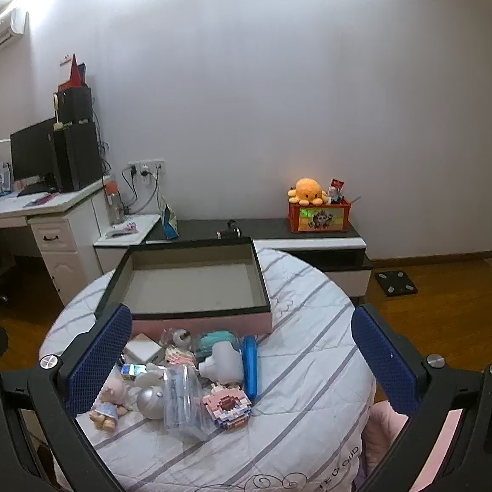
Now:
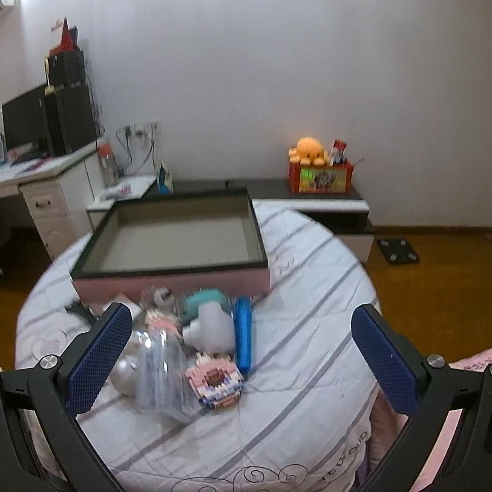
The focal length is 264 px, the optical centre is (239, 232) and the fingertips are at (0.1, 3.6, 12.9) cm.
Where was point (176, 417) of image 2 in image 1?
[196, 435]
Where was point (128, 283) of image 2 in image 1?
[147, 324]
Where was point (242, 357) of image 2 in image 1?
[249, 387]
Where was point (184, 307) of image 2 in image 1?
[199, 345]
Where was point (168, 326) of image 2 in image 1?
[187, 362]
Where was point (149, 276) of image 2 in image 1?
[166, 318]
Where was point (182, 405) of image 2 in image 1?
[200, 425]
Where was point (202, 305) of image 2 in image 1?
[216, 344]
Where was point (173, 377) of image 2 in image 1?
[193, 404]
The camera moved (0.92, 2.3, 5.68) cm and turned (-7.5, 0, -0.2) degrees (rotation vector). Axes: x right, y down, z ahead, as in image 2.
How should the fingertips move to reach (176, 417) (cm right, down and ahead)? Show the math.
Same point in image 1: (196, 435)
Lens distortion: too large to triangulate
Depth by eye ≈ 18.7 cm
Right of the camera ≈ -5.6 cm
Down from the camera ≈ 16.5 cm
Offset = (right, down, depth) − fingertips = (-5.6, 16.5, 18.7) − (0.1, 3.6, 12.9) = (-5.7, 12.9, 5.8) cm
Would closing now pinch that exact spot? no
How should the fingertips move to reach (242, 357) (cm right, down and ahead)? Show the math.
Same point in image 1: (249, 387)
Lens distortion: too large to triangulate
Depth by eye ≈ 25.1 cm
Right of the camera ≈ 0.2 cm
Down from the camera ≈ 13.0 cm
Offset = (right, down, depth) − fingertips = (0.2, 13.0, 25.1) − (0.1, 3.6, 12.9) = (0.1, 9.4, 12.2) cm
Would closing now pinch that exact spot? no
